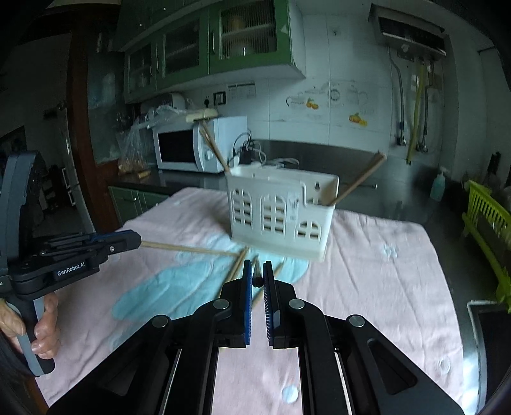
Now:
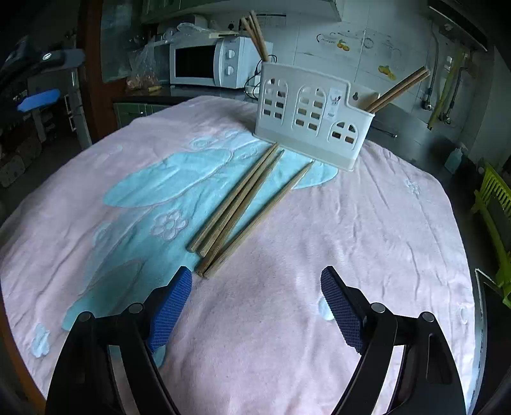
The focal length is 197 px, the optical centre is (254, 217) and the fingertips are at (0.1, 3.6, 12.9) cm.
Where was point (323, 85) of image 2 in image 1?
[280, 192]
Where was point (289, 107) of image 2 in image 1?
[255, 215]
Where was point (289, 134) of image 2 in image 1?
[260, 239]
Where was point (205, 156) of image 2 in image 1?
[189, 272]
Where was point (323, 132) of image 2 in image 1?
[289, 234]
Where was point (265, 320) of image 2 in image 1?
[241, 405]
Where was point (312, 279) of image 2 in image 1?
[276, 375]
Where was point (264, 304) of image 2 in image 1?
[239, 394]
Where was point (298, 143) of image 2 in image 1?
[269, 245]
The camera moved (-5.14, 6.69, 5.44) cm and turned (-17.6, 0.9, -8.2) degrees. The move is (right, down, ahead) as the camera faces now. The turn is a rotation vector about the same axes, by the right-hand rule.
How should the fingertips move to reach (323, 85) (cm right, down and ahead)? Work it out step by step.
Match in image 1: (280, 192)
Lens distortion: too large to triangulate
Depth: about 22.7 cm
Right of the camera: about 10.0 cm
Down from the camera: about -19.1 cm
Offset = (right, down, depth) - fingertips = (10.0, -19.1, 22.7) - (0.1, 3.6, 12.9) = (9.9, -22.7, 9.8) cm
Between the fingers? no
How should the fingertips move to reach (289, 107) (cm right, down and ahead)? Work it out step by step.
Match in image 1: (255, 215)
Lens distortion: too large to triangulate
Depth: about 27.8 cm
Right of the camera: about 5.6 cm
Down from the camera: about -17.6 cm
Offset = (right, down, depth) - fingertips = (5.6, -17.6, 27.8) - (0.1, 3.6, 12.9) = (5.5, -21.2, 14.9) cm
Between the fingers? no
